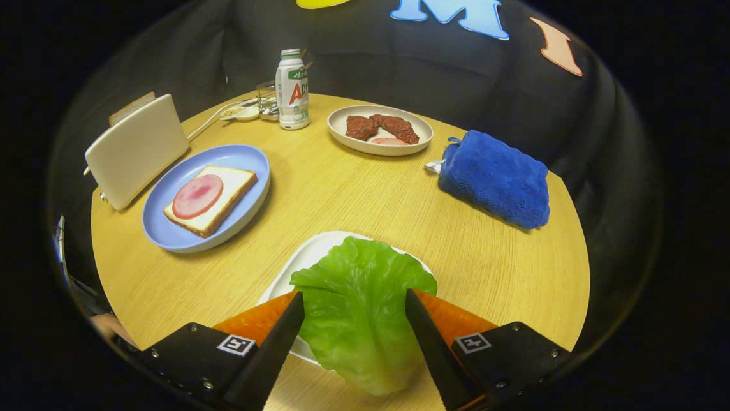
point [357, 134]-the white tray seen at [306, 261] closer to camera	the white tray seen at [306, 261]
camera-to-lettuce leaf seen at [358, 306] distance	0.139 meters
larger camera distance point [344, 284] or point [316, 184]	point [316, 184]
point [261, 147] camera depth	0.340 meters
point [328, 360] z distance from camera	0.107 meters
nearer of point [500, 143] and point [386, 104]	point [500, 143]
